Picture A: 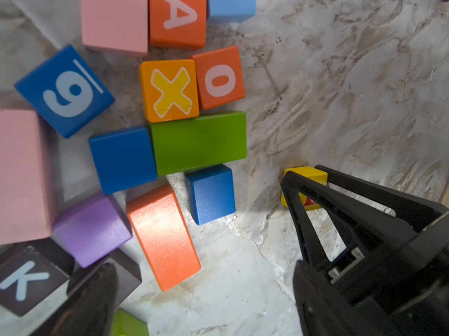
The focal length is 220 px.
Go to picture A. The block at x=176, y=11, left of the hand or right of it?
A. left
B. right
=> A.
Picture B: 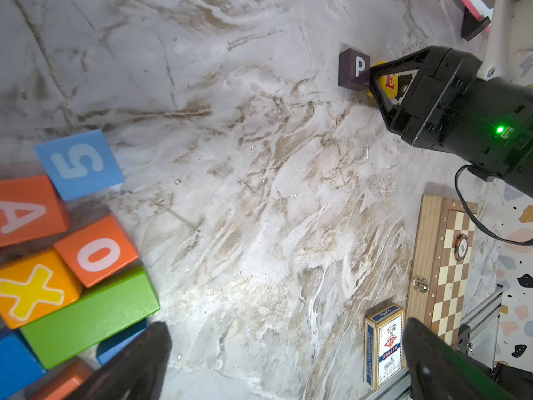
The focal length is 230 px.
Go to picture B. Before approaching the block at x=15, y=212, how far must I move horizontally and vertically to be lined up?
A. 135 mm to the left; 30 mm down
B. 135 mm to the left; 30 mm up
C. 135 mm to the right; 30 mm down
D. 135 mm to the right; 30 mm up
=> B.
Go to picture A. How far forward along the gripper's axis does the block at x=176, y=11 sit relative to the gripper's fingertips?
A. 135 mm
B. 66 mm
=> B.
